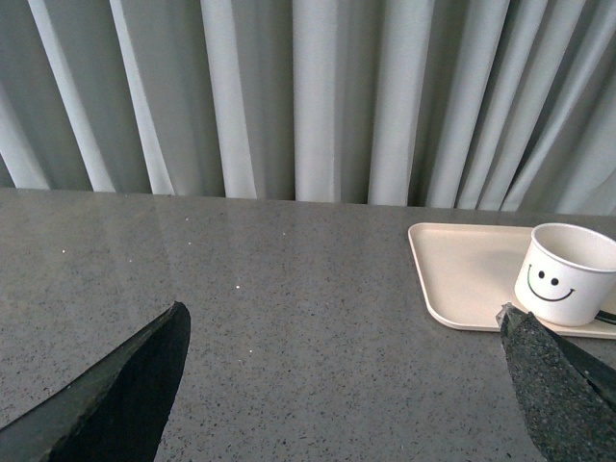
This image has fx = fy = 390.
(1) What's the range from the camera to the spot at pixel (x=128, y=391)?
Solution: Maybe 7.2 centimeters.
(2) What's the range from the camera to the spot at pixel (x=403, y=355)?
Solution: Maybe 39.1 centimeters.
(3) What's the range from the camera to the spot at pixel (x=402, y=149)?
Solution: Maybe 63.1 centimeters.
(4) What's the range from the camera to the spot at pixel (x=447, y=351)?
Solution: Maybe 39.6 centimeters.
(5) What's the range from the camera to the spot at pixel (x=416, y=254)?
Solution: Maybe 54.9 centimeters.
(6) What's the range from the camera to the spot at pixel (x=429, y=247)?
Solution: Maybe 56.6 centimeters.
